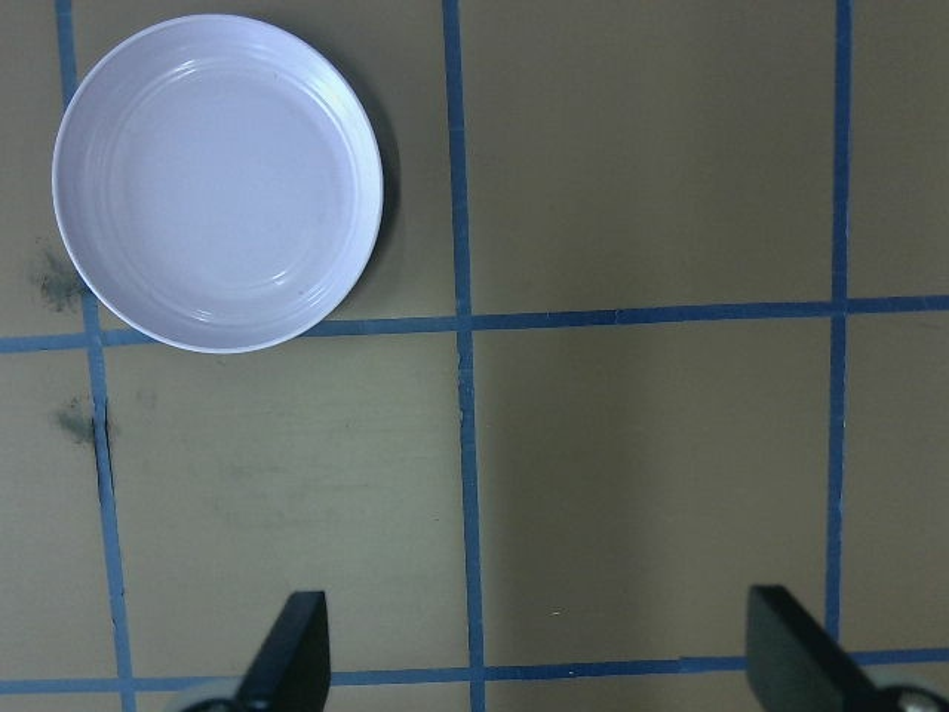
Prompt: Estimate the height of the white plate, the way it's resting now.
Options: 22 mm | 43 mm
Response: 22 mm

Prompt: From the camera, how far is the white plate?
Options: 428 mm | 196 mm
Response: 428 mm

